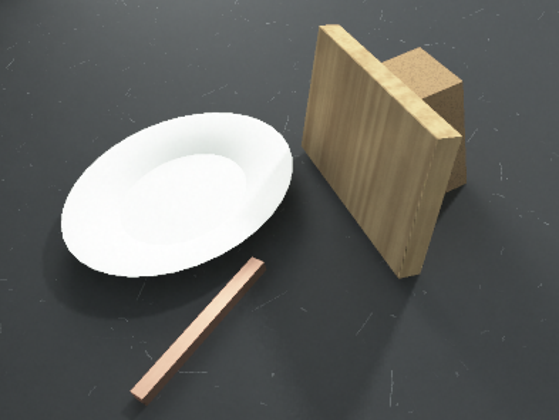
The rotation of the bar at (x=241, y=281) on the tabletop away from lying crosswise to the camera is 52 deg.
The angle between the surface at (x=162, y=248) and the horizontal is 22 deg.
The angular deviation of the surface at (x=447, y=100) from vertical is 0 deg.
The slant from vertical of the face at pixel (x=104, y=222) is 65 deg.
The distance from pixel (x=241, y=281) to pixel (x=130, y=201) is 11.9cm.
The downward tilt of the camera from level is 43 deg.
